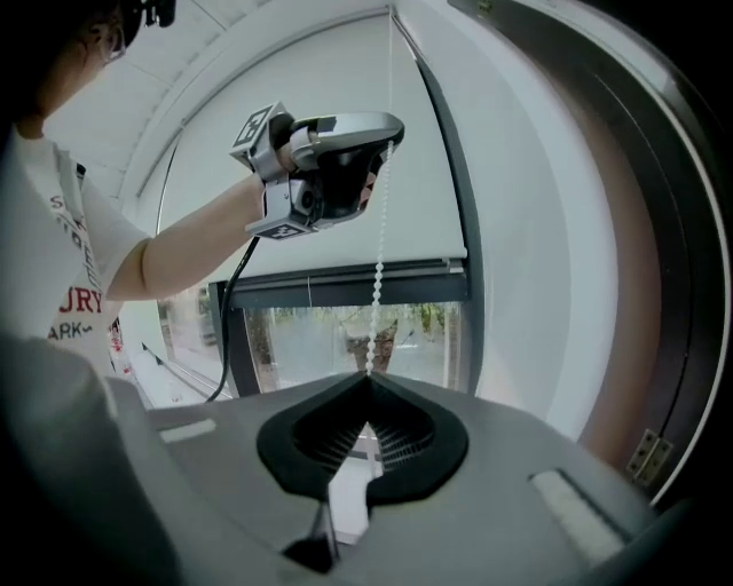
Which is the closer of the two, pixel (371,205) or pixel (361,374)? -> Pixel (361,374)
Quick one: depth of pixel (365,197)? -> 186 mm
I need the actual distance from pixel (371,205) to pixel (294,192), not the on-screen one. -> 302 mm
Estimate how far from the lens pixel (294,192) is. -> 150 mm
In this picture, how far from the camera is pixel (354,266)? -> 461 mm
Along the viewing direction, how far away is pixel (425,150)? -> 374 mm
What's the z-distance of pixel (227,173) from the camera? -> 514 mm
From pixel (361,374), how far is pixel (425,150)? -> 526 mm
